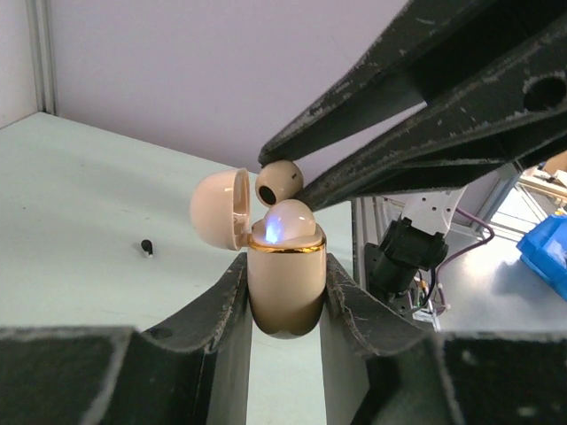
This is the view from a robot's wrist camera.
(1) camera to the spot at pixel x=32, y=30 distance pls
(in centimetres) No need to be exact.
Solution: The spot at pixel x=32, y=30 has a depth from the camera of 77 centimetres.
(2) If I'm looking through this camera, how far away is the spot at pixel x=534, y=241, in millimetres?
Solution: The spot at pixel x=534, y=241 lies at roughly 785 millimetres from the camera.
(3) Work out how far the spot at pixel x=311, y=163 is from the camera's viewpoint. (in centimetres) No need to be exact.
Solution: The spot at pixel x=311, y=163 is at a depth of 88 centimetres.
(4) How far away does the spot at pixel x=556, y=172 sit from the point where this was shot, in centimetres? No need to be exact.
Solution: The range from the camera to the spot at pixel x=556, y=172 is 131 centimetres.
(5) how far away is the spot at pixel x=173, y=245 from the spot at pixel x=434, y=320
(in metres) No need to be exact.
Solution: Measured in 3D, the distance from the spot at pixel x=434, y=320 to the spot at pixel x=173, y=245 is 0.43 metres.
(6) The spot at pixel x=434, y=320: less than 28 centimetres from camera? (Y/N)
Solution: N
